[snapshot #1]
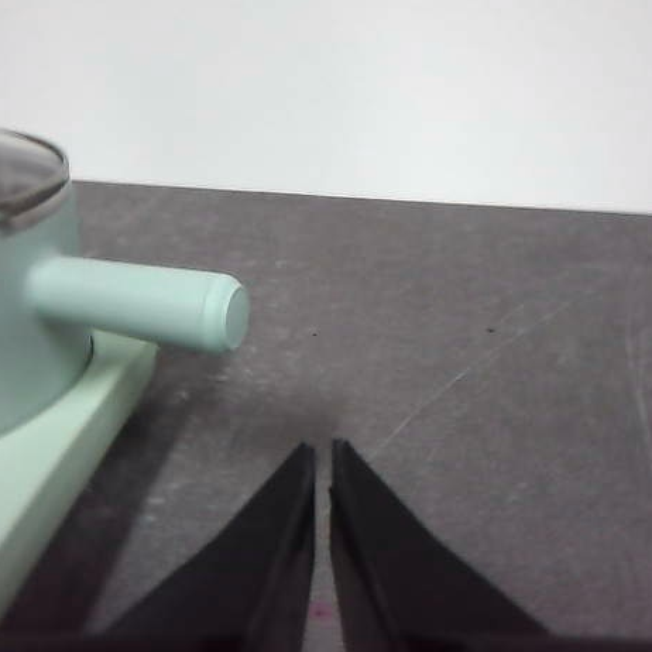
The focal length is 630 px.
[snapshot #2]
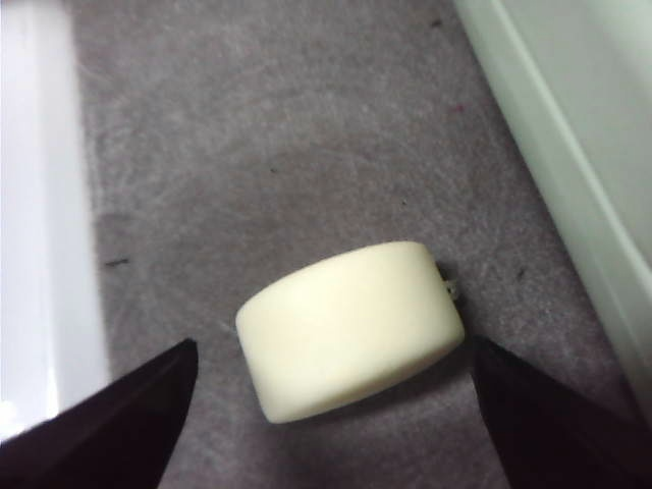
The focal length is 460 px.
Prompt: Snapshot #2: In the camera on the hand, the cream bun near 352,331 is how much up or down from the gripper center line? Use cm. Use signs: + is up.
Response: +0.9

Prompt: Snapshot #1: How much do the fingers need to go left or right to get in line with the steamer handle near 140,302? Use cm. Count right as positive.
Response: -7.0

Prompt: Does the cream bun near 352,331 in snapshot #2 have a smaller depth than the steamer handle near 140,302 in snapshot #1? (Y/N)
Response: Y

